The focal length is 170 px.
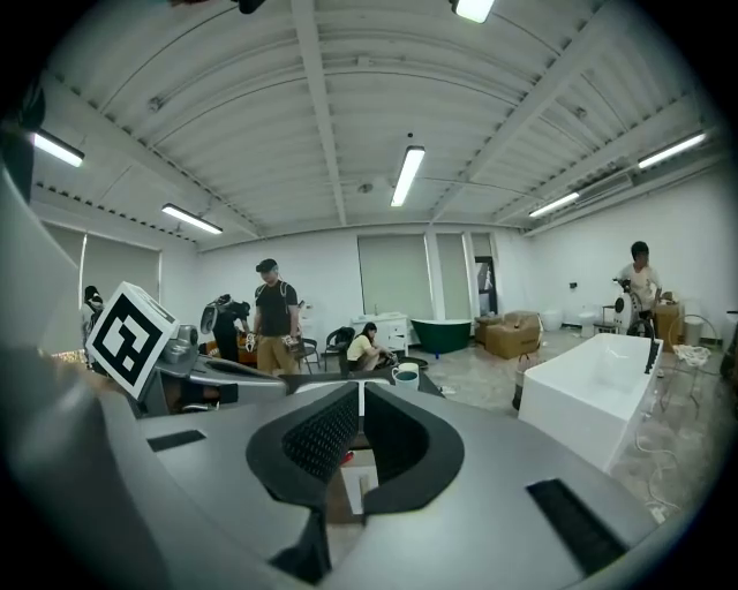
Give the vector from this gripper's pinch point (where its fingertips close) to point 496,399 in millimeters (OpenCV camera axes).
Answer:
(1360, 1032, 1314)

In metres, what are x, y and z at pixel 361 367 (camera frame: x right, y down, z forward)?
(-0.077, 1.027, 2.405)

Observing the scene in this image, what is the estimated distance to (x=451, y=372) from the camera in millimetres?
2257

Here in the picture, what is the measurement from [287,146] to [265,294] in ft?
5.55

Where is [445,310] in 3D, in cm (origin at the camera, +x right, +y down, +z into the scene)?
(180.1, 34.2, 379.0)

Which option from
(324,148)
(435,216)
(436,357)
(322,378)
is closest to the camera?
(322,378)

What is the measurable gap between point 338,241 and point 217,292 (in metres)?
3.18

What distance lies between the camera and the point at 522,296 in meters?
3.74

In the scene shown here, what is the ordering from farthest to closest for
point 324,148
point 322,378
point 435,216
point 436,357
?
point 435,216, point 436,357, point 324,148, point 322,378

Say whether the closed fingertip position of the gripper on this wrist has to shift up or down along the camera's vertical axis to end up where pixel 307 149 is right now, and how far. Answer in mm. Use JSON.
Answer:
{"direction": "up", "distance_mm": 1743}

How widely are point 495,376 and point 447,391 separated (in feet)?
2.43

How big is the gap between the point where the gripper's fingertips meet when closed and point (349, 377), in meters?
0.87

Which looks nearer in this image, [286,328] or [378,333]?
[286,328]

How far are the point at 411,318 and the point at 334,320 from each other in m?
1.65

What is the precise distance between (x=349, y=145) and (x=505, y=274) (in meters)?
4.49

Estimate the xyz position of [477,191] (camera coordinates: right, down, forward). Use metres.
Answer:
(2.057, -1.926, 2.640)

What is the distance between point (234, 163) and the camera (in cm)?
150.3

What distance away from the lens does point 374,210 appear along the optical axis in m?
3.29

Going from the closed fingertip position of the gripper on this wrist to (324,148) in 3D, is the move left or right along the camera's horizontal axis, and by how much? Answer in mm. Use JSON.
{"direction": "left", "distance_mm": 425}

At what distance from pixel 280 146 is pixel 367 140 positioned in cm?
97.5

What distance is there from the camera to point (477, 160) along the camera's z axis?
1.77 m

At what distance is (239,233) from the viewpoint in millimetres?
3338

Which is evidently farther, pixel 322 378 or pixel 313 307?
pixel 313 307

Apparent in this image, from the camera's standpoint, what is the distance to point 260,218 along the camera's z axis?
2.98 meters

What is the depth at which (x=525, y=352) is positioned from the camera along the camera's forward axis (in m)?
2.23

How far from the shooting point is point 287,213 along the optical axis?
3.02 meters

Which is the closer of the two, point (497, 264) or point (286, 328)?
point (286, 328)
